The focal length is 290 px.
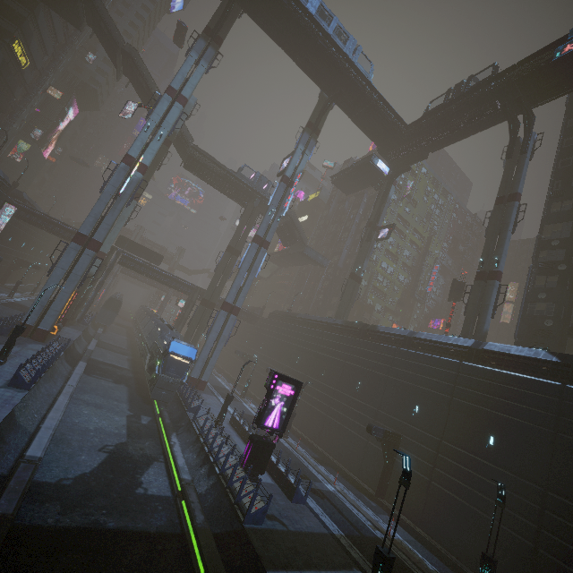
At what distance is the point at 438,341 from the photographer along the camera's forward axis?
25000mm

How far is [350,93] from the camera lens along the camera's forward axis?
37469 millimetres

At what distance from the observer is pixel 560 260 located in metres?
28.5

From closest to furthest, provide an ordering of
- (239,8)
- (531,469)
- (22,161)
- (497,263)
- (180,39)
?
(531,469), (497,263), (239,8), (180,39), (22,161)

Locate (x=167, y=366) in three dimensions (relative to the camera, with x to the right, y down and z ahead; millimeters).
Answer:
(-10824, 7311, 26141)

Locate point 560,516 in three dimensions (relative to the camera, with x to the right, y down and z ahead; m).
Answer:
(14.39, 12.08, 15.07)

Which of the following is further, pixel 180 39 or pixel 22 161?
pixel 22 161

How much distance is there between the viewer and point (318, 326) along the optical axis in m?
39.7

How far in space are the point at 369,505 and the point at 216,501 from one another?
11944mm

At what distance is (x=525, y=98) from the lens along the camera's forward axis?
3022cm

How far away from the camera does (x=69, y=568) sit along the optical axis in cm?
866

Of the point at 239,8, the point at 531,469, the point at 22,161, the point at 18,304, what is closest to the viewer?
the point at 531,469

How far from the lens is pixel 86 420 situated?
1770 cm

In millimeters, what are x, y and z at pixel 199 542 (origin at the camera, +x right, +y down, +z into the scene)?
(-3294, 9647, 10812)

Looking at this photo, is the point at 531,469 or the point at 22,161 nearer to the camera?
the point at 531,469

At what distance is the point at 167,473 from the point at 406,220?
216 ft

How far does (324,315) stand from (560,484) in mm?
43318

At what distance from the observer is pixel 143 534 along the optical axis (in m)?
11.1

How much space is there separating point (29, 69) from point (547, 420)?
245ft

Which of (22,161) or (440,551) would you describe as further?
(22,161)

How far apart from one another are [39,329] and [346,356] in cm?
2944

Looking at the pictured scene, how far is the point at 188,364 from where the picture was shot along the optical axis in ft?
85.7

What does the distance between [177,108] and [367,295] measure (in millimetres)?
45186
